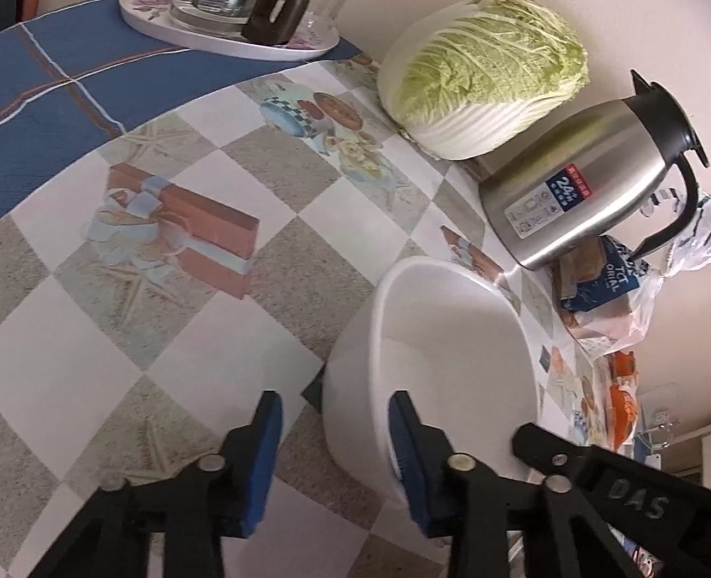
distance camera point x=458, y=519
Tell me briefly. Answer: Depth: 0.060 m.
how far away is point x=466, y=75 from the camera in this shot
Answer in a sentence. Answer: The depth is 0.227 m.
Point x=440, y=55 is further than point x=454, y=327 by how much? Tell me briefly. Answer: 0.050 m.
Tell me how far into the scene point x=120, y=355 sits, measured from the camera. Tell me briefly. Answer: Depth: 0.113 m.
